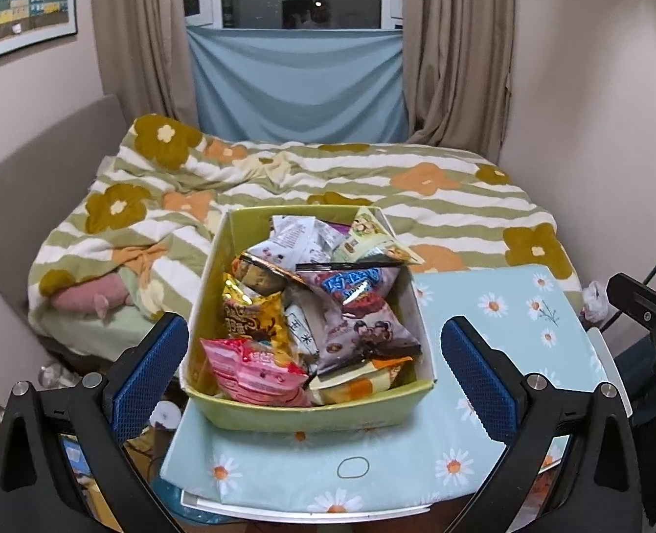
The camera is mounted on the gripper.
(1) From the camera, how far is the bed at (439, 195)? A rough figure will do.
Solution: Approximately 111 centimetres.
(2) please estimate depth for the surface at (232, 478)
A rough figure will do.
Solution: Approximately 32 centimetres.
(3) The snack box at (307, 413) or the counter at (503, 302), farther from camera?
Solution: The counter.
